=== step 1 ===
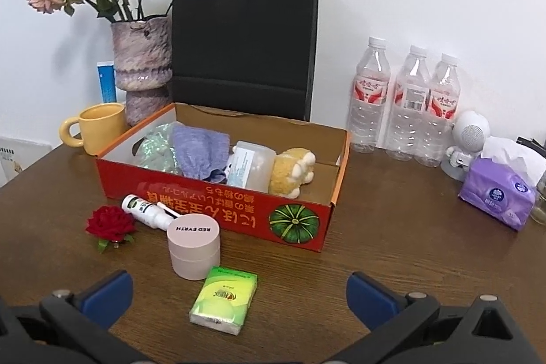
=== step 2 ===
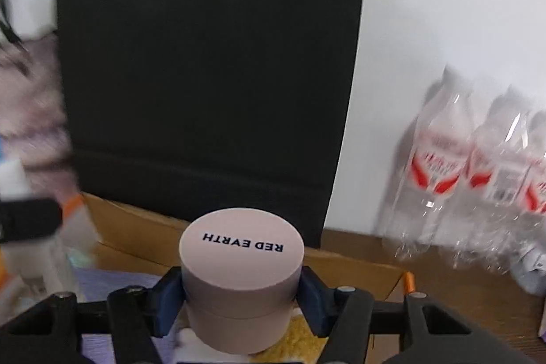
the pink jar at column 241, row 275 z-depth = 5 inches.
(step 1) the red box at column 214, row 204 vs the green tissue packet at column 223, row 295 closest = The green tissue packet.
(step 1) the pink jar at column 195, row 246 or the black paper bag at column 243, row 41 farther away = The black paper bag.
